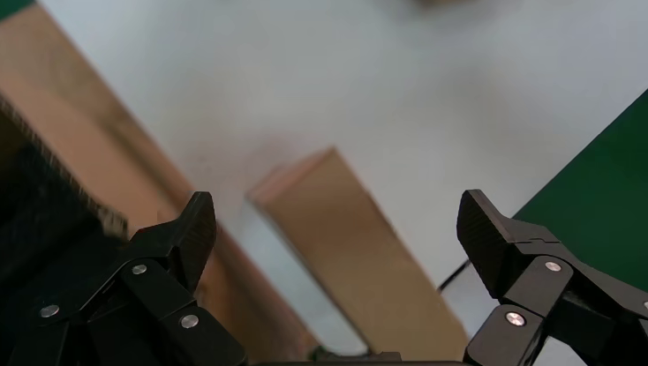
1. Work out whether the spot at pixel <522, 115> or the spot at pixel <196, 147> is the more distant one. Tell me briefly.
I think the spot at pixel <522, 115>.
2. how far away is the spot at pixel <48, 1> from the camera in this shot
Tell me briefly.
Approximately 389 millimetres.
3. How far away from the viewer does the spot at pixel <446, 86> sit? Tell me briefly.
486 millimetres from the camera.
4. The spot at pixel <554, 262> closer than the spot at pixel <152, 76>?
Yes
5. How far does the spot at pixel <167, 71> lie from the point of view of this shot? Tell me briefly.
415 millimetres, roughly.
